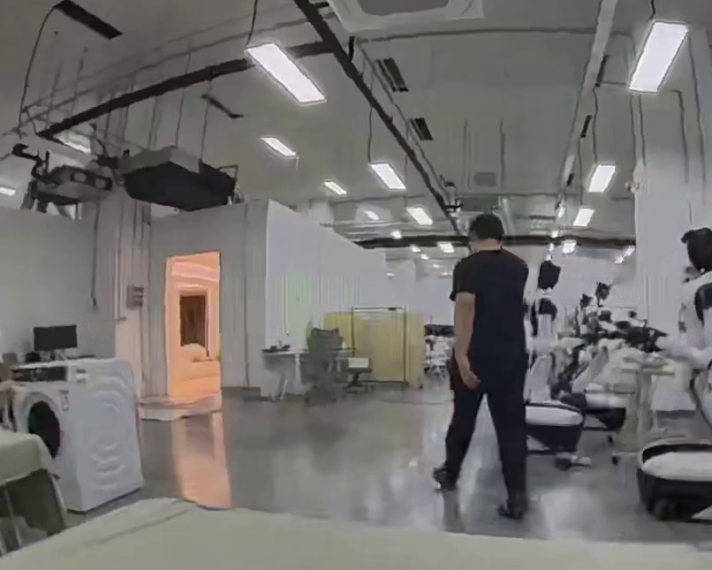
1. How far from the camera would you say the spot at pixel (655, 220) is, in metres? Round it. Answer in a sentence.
The camera sees the spot at pixel (655, 220) at a depth of 5.3 m.
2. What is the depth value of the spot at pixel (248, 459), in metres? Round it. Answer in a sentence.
Along the camera's viewing axis, the spot at pixel (248, 459) is 3.9 m out.
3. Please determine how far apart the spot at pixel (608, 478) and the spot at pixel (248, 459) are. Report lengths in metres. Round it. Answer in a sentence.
The real-world distance between the spot at pixel (608, 478) and the spot at pixel (248, 459) is approximately 2.8 m.
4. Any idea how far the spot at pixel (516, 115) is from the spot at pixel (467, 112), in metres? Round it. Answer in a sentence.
The estimated distance from the spot at pixel (467, 112) to the spot at pixel (516, 115) is 0.8 m.
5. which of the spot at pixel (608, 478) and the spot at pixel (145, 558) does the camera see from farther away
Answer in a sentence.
Between the spot at pixel (145, 558) and the spot at pixel (608, 478), the one that lies farther from the camera is the spot at pixel (608, 478).
